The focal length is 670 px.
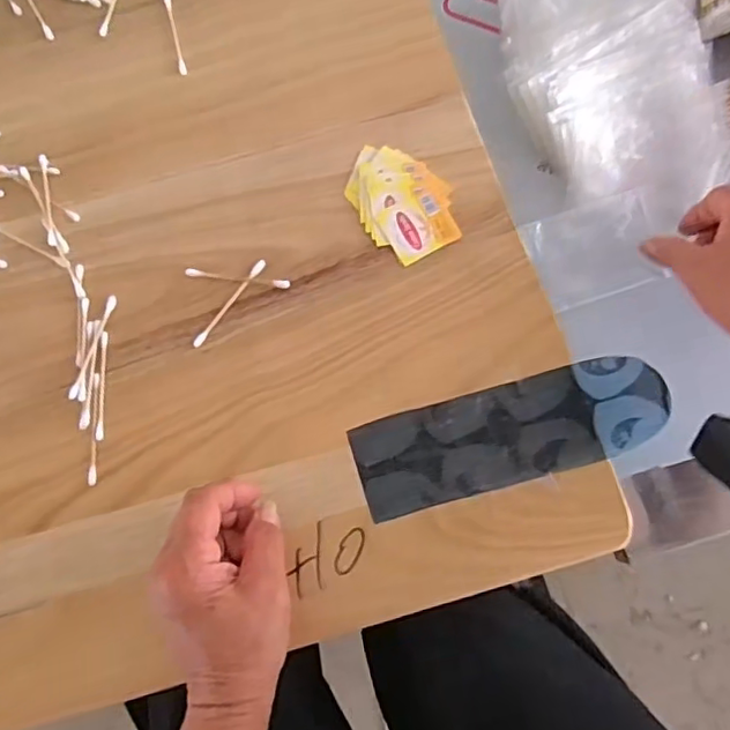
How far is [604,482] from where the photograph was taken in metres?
0.400

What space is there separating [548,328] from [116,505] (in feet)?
0.954

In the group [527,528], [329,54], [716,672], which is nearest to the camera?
[527,528]

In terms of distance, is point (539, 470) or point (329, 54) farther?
point (329, 54)

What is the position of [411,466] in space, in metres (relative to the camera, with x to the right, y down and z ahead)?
(0.028, 0.062, 0.410)

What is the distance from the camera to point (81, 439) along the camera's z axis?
422 millimetres

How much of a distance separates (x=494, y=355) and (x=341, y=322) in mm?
100

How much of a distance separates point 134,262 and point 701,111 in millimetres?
407

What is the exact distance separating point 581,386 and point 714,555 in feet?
1.914

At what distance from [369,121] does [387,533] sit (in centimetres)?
28.0

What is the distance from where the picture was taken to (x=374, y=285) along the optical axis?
17.26 inches

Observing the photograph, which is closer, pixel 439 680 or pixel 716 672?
pixel 439 680

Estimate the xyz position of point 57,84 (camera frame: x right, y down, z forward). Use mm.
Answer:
(-225, -204, 491)

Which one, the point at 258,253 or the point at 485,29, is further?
the point at 485,29

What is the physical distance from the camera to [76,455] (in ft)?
1.380

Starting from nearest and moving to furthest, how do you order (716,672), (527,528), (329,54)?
1. (527,528)
2. (329,54)
3. (716,672)

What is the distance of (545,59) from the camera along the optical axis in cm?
48.9

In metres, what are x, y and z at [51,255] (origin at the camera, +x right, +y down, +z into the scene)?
(-0.212, -0.074, 0.454)

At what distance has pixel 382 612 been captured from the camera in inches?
15.27

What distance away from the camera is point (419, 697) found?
41.6cm

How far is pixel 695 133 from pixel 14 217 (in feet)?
1.563

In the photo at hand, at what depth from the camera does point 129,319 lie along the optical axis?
17.52 inches

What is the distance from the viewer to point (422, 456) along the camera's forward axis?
1.348 feet
